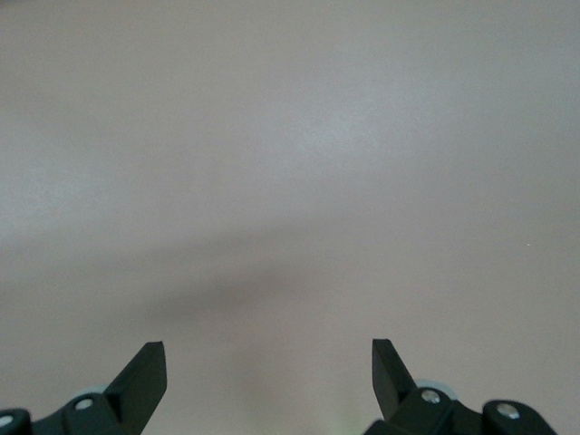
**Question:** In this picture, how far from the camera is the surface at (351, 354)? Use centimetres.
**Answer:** That's 67.9 cm.

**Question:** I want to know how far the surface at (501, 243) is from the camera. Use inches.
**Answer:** Around 25.4 in.

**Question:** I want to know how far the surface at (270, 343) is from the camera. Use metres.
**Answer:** The surface at (270, 343) sits about 0.682 m away.

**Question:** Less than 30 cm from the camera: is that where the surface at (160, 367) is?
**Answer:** Yes.

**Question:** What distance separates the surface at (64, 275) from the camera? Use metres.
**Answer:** The surface at (64, 275) sits about 0.674 m away.

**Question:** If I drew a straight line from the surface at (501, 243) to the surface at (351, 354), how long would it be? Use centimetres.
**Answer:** ~35.2 cm

